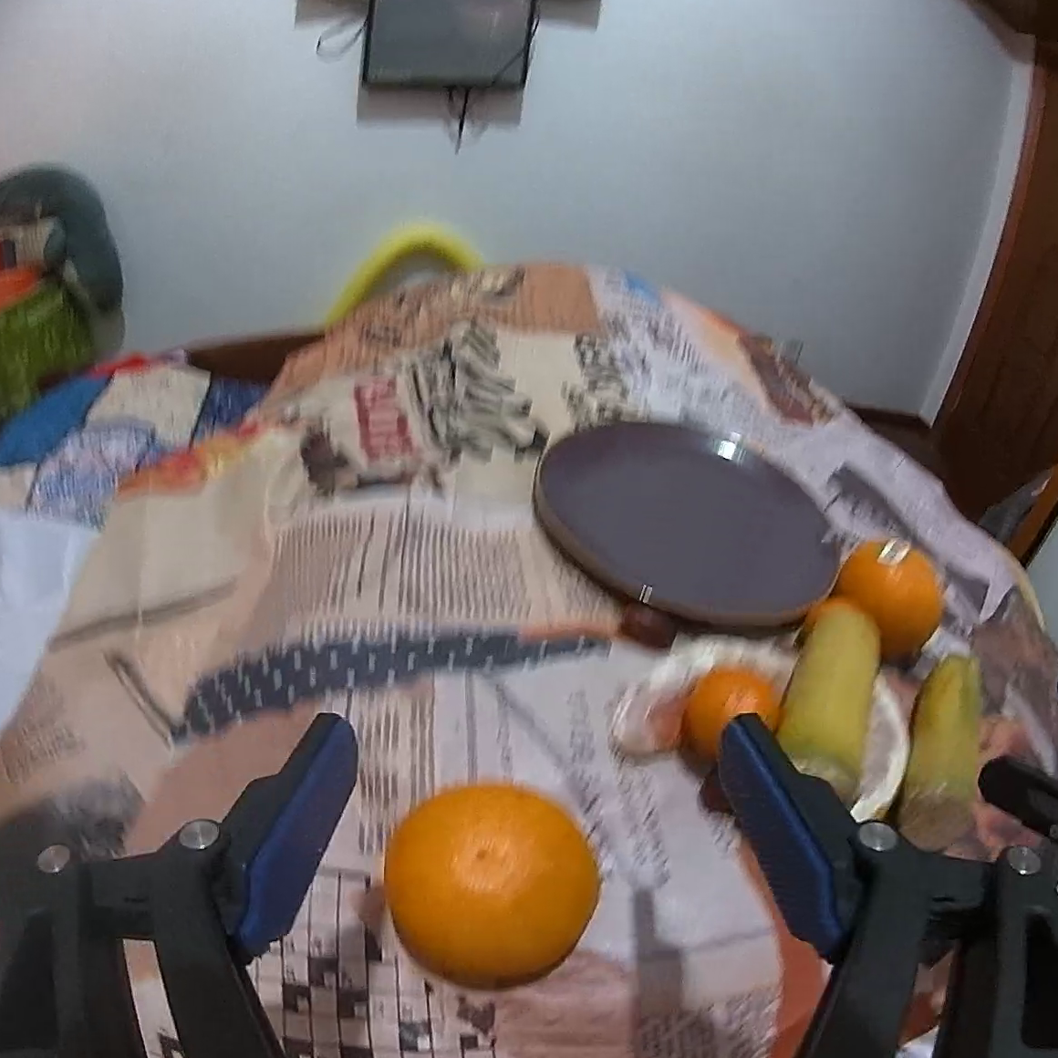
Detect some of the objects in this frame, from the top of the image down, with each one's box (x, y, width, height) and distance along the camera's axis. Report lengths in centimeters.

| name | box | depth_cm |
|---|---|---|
| dark gray plate | [534, 422, 305, 206] | 33.4 |
| orange fruit | [833, 538, 111, 121] | 25.2 |
| white plate | [611, 637, 298, 185] | 21.3 |
| orange fruit | [683, 667, 99, 94] | 20.0 |
| orange fruit | [384, 783, 216, 206] | 13.1 |

